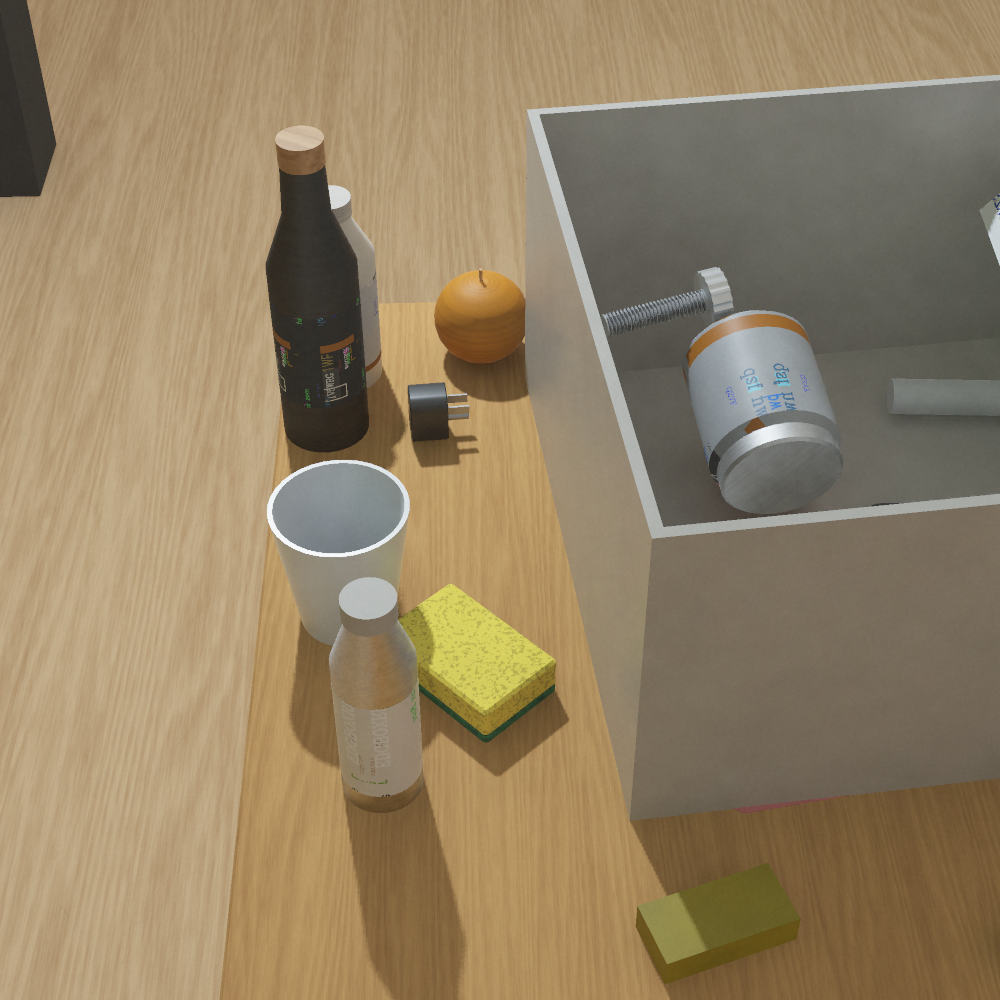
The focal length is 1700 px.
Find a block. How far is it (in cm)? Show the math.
Location: (717, 923)
Edge pixels: (646, 946), (788, 898)
Size in pixels = sqrt((788 - 646)**2 + (946 - 898)**2) = 150 px
Physical size ~ 7.9 cm
Depth = focal length * physical size / size in pixels = 1700 * 7.9 / 150 = 89.5 cm
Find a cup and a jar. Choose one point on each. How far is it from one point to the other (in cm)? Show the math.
Cup: pixel (337, 524), depth ~ 106.1 cm
Jar: pixel (762, 412), depth ~ 103.7 cm
Gap in the image plane ~ 27.1 cm
Depth gap = 106.1 - 103.7 = 2.4 cm
Straight-line distance = sqrt(gap in the image plane**2 + depth gap**2) = sqrt(27.1**2 + 2.4**2) = 27.2 cm
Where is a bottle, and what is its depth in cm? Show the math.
Location: (376, 700)
Edge pixels: (333, 697), (418, 692)
Size in pixels = sqrt((418 - 333)**2 + (697 - 692)**2) = 85 px
Physical size ~ 4.5 cm
Depth = focal length * physical size / size in pixels = 1700 * 4.5 / 85 = 90.0 cm
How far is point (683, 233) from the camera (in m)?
1.165
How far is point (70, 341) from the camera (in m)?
2.803
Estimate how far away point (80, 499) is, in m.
2.521
